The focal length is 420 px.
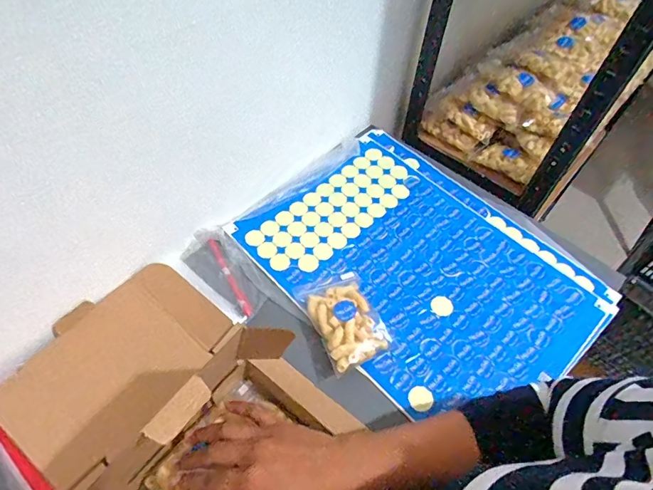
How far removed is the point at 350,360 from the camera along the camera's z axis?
1.673 ft

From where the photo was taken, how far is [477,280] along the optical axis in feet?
1.983

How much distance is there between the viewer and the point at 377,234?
64.9 cm

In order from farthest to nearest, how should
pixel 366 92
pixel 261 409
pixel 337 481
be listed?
pixel 366 92, pixel 261 409, pixel 337 481

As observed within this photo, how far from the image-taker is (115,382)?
0.502 metres

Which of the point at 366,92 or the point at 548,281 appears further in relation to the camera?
the point at 366,92

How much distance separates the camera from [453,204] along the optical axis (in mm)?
682

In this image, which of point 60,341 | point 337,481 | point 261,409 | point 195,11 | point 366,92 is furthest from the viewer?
point 366,92

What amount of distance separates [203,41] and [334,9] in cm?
19.8

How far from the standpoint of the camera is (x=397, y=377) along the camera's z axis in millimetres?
526

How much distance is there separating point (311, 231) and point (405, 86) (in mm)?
316

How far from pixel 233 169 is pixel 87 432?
39.3 cm

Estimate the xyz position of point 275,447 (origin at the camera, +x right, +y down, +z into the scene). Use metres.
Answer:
(-0.043, 0.171, 0.356)

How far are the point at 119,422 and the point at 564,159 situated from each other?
0.692 m

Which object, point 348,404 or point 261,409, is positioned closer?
point 261,409

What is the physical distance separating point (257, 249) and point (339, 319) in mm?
175

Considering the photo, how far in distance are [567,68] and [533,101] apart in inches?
5.22

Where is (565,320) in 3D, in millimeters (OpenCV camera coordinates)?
(321, 102, 567)

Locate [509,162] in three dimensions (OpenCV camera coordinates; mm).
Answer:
(322, -146, 743)

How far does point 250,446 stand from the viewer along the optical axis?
14.45 inches

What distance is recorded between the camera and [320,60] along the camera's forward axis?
0.667 meters

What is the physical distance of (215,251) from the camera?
0.615 metres
